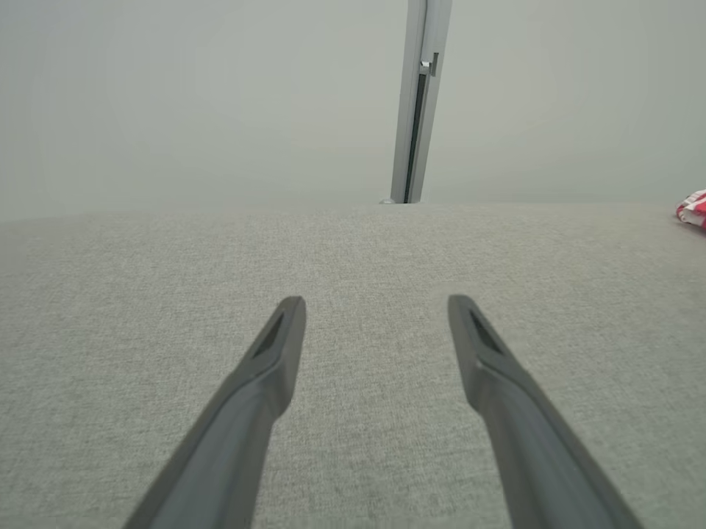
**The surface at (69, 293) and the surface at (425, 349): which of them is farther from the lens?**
The surface at (69, 293).

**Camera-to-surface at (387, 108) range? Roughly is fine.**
66 centimeters.

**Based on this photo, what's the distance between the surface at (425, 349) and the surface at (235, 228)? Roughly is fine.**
23 centimeters.

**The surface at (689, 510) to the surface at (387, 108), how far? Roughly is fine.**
66 centimeters.

